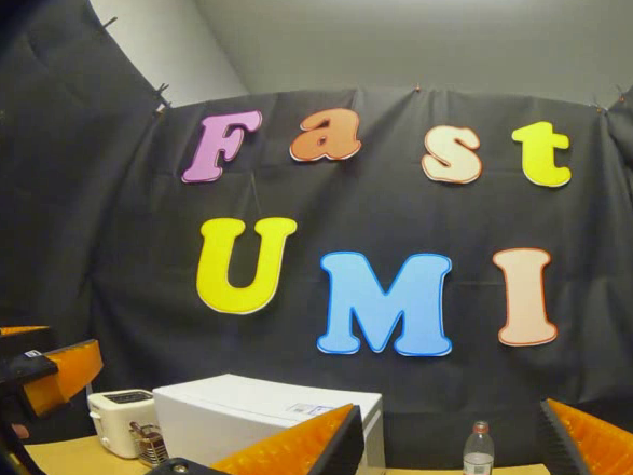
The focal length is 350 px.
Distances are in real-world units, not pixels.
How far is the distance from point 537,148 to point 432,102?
40.8 cm

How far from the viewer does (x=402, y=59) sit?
219.0 cm

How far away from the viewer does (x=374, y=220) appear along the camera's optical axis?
94.9 cm

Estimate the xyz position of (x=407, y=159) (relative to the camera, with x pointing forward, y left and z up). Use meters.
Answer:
(1.001, -0.262, 0.272)

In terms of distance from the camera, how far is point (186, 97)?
2.155m

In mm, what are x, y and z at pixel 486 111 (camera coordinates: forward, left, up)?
(1015, -543, 509)

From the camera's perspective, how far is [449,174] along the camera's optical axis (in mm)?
948

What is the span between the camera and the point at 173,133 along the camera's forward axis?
130.7 centimetres

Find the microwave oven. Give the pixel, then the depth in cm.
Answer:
[262,430], 49.6 cm

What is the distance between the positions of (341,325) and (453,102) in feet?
2.995

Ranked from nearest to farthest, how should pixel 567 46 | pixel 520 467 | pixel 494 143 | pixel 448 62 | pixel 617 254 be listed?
1. pixel 520 467
2. pixel 617 254
3. pixel 494 143
4. pixel 567 46
5. pixel 448 62

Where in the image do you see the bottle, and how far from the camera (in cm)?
(478, 461), 47.1 cm

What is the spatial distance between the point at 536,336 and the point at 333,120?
986 millimetres

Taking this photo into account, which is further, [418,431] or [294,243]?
[294,243]

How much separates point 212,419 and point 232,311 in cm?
44.7

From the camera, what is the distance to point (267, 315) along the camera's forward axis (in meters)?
0.928

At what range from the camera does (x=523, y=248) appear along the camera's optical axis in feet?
2.634

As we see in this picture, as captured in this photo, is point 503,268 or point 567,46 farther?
point 567,46

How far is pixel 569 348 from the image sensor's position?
0.661 meters

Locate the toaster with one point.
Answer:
(119, 421)
